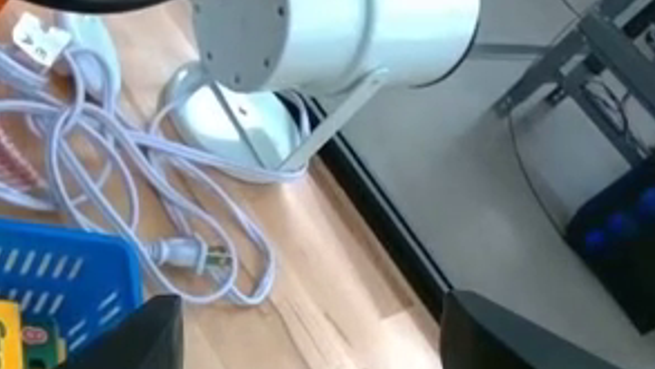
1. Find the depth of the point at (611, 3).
2.860 metres
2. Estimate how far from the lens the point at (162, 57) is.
0.509 metres
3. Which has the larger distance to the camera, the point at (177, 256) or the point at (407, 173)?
The point at (407, 173)
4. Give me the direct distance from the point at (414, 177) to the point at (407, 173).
0.033 metres
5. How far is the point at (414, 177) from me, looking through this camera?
2.454 metres
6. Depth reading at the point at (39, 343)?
0.289 metres
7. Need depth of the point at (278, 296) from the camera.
0.430 metres
